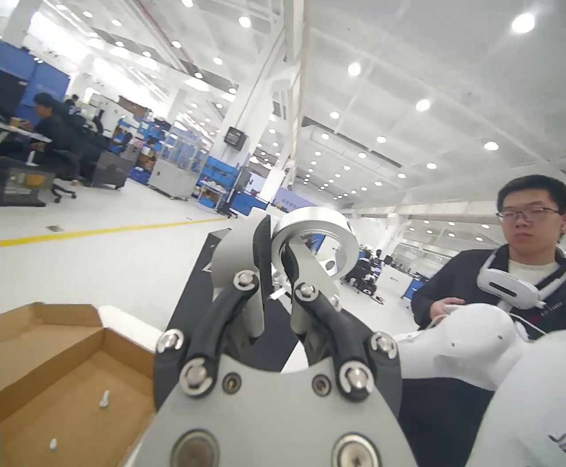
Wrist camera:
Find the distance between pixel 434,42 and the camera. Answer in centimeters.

322.1

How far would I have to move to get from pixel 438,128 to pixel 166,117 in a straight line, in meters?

7.708

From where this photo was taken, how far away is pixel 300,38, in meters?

4.509

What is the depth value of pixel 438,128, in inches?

185.8

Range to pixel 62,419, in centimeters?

32.3

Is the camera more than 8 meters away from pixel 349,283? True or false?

False.

